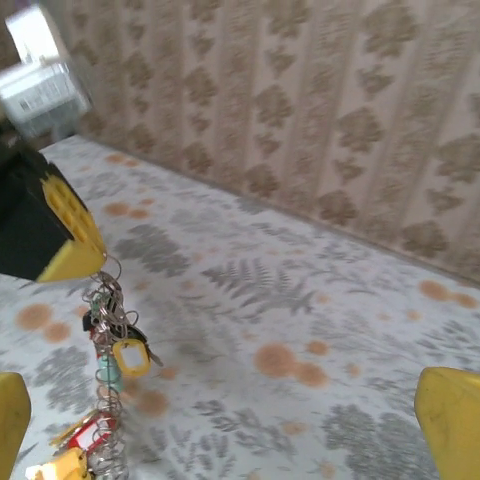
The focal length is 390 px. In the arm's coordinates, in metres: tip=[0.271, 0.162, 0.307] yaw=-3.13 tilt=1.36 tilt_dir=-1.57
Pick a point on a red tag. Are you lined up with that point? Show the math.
Red tag: at (86, 436)
Where the gripper would land if it went straight down: below the image
Offset right in the image ≈ -0.107 m
Offset up in the image ≈ 0.119 m
Image right, in the arm's axes = (cos(yaw), sin(yaw)) = (cos(-3.13), sin(-3.13)) = (-1.000, -0.012)
Image up, in the arm's axes = (-sin(yaw), cos(yaw)) = (0.012, -1.000)
Move = offset right × image right + offset up × image up = -0.107 × (-1.000, -0.012) + 0.119 × (0.012, -1.000) = (0.108, -0.118) m
Goal = tip + move = (0.271, 0.162) + (0.108, -0.118) = (0.379, 0.044) m
Distance to move = √(0.108² + (-0.118)²) = 0.160 m
Lined up (within 0.02 m)? 0.160 ≥ 0.02, so no
